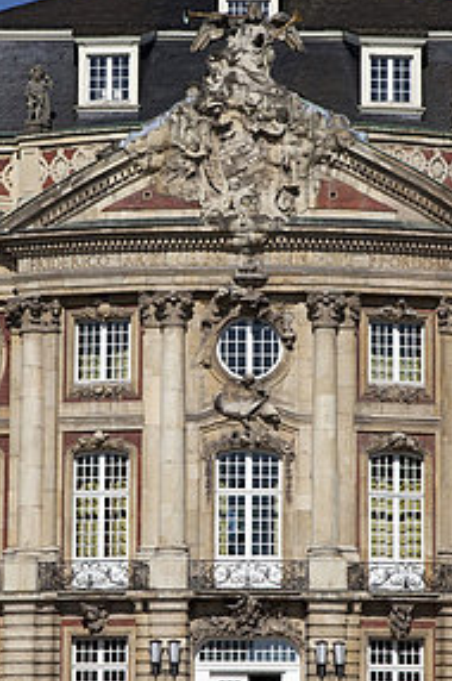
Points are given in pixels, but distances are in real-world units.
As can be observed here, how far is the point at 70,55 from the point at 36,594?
15.1m

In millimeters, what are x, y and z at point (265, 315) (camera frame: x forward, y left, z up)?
(69991, -1013, 645)

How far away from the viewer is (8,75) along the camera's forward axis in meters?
74.5

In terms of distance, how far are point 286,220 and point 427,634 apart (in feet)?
37.0

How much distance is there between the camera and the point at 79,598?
69.5 meters

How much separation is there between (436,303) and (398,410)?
3.04 metres

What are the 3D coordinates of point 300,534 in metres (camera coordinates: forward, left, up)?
(69.66, -1.92, -4.98)

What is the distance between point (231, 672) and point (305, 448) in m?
6.01

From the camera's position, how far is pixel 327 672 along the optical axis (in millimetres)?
68871

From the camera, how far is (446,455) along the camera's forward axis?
232ft

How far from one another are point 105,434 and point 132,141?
7.61 metres

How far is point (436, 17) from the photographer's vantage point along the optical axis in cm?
7519

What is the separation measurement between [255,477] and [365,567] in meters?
3.65

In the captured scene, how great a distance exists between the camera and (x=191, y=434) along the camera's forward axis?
229 ft

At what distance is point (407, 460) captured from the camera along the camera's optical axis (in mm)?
70745

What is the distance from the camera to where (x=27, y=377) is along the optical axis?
2797 inches

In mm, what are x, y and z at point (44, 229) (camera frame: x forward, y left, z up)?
(70705, 4742, 2883)

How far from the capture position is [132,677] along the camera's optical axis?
69.5 metres
